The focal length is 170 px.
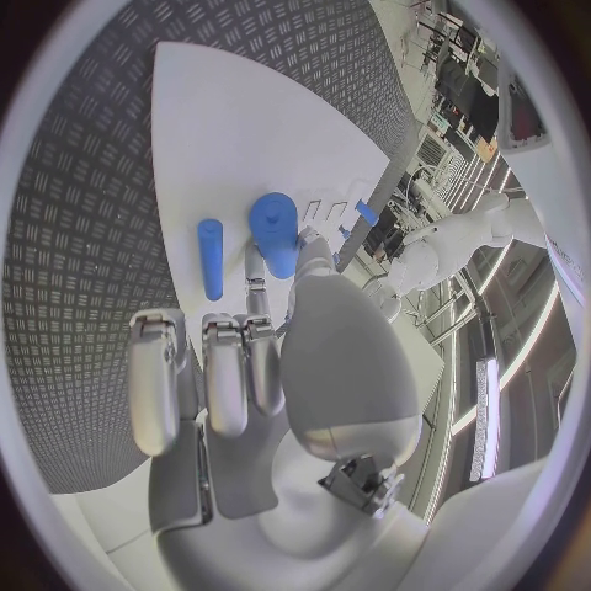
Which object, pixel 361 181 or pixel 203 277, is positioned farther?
pixel 361 181

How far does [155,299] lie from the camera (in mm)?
94

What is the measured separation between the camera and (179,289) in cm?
10.5

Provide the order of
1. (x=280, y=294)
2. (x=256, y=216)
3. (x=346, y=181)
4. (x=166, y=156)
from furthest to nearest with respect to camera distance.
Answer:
(x=280, y=294), (x=346, y=181), (x=256, y=216), (x=166, y=156)

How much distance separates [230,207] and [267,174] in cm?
3.1

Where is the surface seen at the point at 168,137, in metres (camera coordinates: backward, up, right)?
(-0.046, 0.054, -0.052)

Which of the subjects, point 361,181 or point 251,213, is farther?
point 361,181

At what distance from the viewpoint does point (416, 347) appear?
1.037 metres

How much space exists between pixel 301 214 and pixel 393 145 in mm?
279

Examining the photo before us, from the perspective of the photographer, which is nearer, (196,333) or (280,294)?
(196,333)

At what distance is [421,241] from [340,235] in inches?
8.08

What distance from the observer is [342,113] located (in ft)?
0.350

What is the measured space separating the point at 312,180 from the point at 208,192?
0.321 feet

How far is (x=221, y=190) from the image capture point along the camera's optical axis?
8.4 cm

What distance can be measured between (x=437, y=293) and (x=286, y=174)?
326.4 centimetres

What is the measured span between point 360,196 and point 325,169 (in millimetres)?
156

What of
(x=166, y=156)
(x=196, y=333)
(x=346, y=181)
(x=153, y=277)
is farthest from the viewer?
(x=346, y=181)

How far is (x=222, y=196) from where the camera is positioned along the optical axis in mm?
87

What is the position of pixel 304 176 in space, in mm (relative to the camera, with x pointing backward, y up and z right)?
(-130, 82, 13)

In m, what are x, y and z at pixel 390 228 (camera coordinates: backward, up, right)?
(-1.601, 0.599, 1.132)

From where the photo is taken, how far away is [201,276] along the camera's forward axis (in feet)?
0.376

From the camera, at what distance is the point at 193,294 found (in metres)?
0.120

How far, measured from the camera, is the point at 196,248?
9.6 cm
